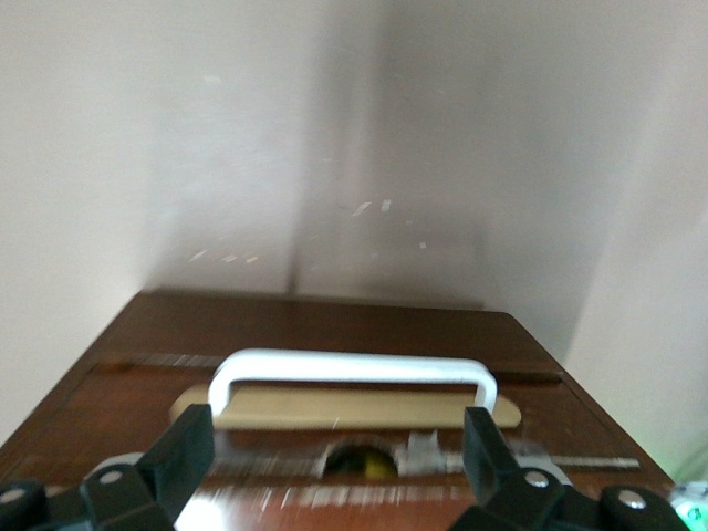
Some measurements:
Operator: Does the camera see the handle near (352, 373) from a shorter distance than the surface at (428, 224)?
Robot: yes
